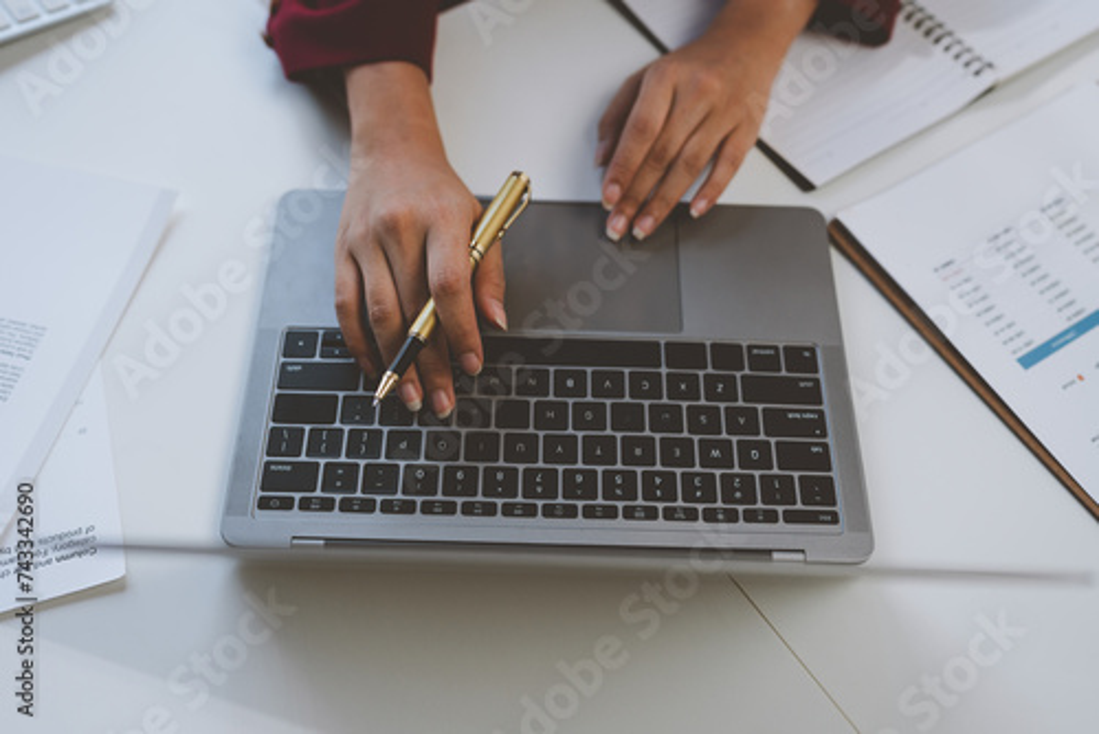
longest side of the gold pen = 14 cm.
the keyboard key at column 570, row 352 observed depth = 54 cm.
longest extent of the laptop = 30 cm.
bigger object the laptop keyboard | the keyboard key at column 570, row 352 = The laptop keyboard.
